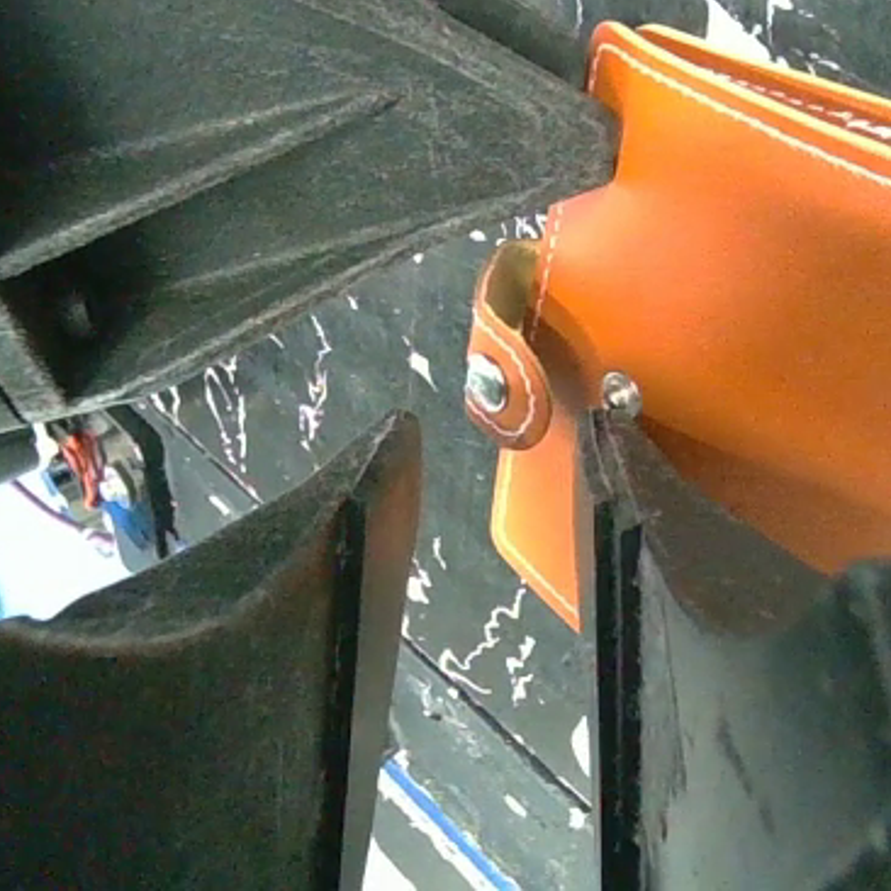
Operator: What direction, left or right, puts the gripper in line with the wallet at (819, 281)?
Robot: right
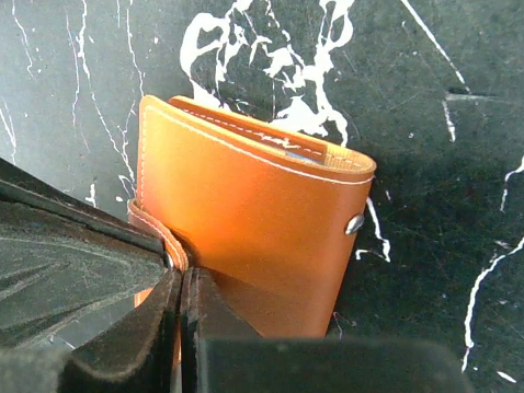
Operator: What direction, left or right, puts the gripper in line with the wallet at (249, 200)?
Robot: right
